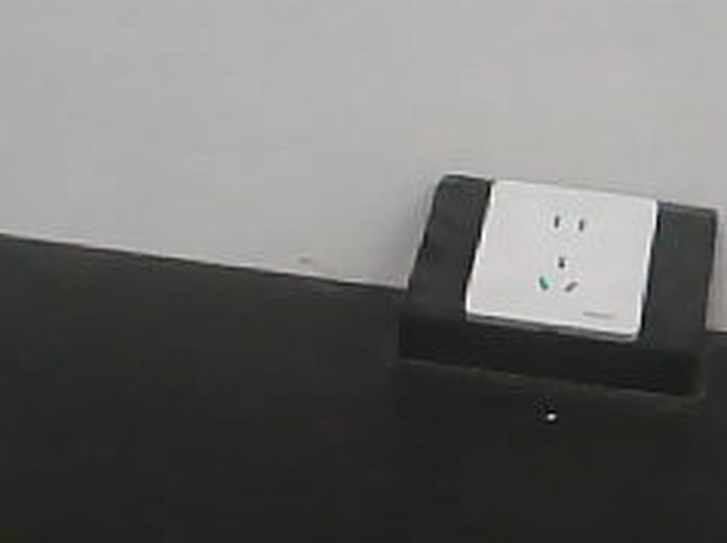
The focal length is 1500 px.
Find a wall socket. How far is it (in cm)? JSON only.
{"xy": [562, 250], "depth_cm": 75.2}
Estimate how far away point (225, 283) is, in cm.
80.4
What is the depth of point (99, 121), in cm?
80.8
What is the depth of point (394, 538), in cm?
58.7
